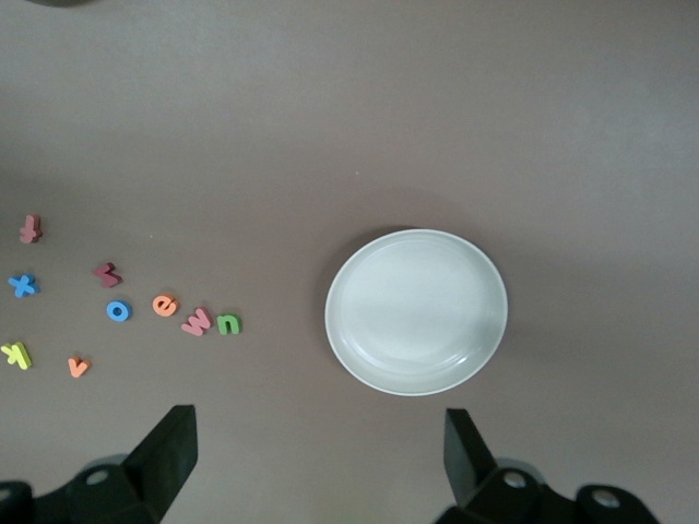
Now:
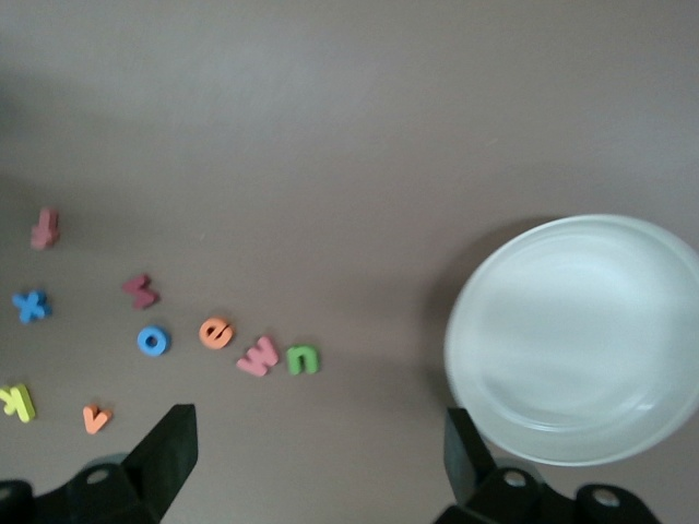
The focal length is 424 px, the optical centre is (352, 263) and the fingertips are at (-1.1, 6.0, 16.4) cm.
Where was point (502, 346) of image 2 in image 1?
[368, 316]
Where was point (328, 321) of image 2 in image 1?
[246, 297]
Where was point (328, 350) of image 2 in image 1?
[246, 317]
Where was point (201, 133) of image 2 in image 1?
[146, 159]
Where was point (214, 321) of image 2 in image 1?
[163, 296]
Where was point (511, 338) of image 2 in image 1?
[374, 311]
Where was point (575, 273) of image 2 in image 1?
[417, 266]
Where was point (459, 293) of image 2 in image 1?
[334, 279]
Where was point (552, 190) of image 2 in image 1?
[401, 208]
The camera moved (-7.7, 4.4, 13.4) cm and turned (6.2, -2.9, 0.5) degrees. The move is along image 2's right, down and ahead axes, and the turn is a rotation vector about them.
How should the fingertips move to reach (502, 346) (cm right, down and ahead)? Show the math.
Same point in image 1: (368, 316)
Lens distortion: small
Corrected for the turn = (368, 316) rotated by (-6.2, 2.9, -0.5) degrees = (391, 363)
Shift in x = 391 - 502 = -111 px
Pixels from centre = 391 - 352 = 39 px
Depth = (focal length * move right - pixels from centre * move ahead) / shift = (424 * (-7.7) - 39 * 13.4) / (-111) = (-3264.8 - 522.6) / (-111) = -3787.4 / (-111) = 34.1 cm
Right of the camera = (x - centre x) * depth / focal length = (502 - 352) * 34.1 / 424 = 12.1 cm
Down from the camera = (y - centre y) * depth / focal length = (346 - 263) * 34.1 / 424 = 6.7 cm
Offset = (right, down, depth) - fingertips = (12.1, 6.7, 34.1) - (-1.1, 6.0, 16.4) = (13.2, 0.7, 17.7) cm
If I closed now, would that point be between the fingertips? no
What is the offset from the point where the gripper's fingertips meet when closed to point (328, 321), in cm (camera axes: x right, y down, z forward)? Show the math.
Same point in image 1: (246, 297)
Lens distortion: small
Corrected for the turn = (246, 297) rotated by (-6.2, 2.9, -0.5) degrees = (268, 344)
Shift in x = 268 - 328 = -60 px
Pixels from centre = 268 - 352 = -84 px
Depth = (focal length * move right - pixels from centre * move ahead) / shift = (424 * (-7.7) - (-84) * 13.4) / (-60) = (-3264.8 - (-1125.6)) / (-60) = -2139.2 / (-60) = 35.7 cm
Right of the camera = (x - centre x) * depth / focal length = (328 - 352) * 35.7 / 424 = -2.0 cm
Down from the camera = (y - centre y) * depth / focal length = (321 - 263) * 35.7 / 424 = 4.9 cm
Offset = (right, down, depth) - fingertips = (-2.0, 4.9, 35.7) - (-1.1, 6.0, 16.4) = (-0.9, -1.1, 19.3) cm
If I closed now, would that point be between the fingertips? no
